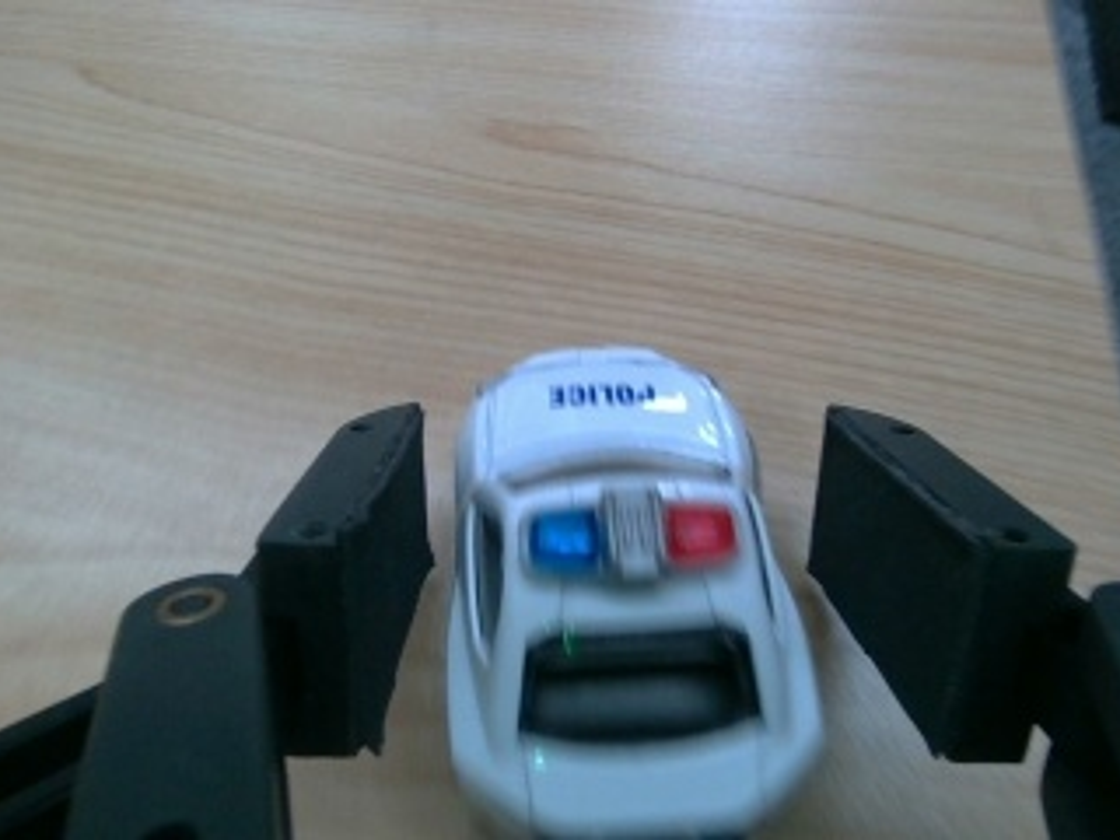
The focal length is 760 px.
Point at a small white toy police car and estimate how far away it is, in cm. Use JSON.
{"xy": [635, 701], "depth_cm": 6.7}
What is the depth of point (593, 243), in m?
0.141
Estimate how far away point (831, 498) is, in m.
0.091
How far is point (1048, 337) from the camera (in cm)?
13.1
